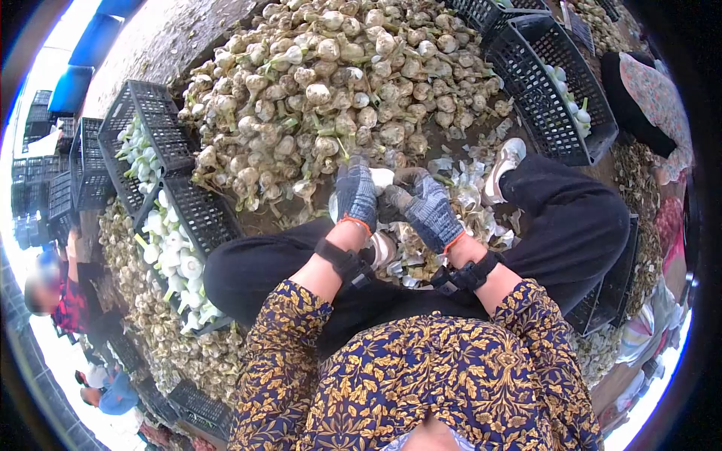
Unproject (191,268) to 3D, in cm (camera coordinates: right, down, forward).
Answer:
(-42.3, 11.8, 50.8)

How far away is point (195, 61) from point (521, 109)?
1173mm

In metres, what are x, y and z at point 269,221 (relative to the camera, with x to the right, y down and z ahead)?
(-0.246, -0.012, 0.694)

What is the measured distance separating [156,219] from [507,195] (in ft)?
3.164

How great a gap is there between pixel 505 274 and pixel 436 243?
0.351 ft

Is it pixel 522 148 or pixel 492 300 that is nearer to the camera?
pixel 492 300

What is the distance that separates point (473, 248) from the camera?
25.9 centimetres

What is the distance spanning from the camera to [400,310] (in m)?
0.361

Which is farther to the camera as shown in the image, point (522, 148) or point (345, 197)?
point (522, 148)

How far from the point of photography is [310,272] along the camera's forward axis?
0.290 meters

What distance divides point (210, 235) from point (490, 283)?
658mm

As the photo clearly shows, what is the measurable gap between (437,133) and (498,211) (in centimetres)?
31.1

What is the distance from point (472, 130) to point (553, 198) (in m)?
0.357

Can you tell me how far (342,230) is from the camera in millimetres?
296

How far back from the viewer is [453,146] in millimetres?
576

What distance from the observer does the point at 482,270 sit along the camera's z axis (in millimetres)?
253

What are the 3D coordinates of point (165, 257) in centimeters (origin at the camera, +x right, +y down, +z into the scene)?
(-53.6, 9.5, 51.4)

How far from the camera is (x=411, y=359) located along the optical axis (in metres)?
0.193

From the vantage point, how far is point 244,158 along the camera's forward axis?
593 millimetres

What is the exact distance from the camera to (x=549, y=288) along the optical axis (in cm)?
23.3
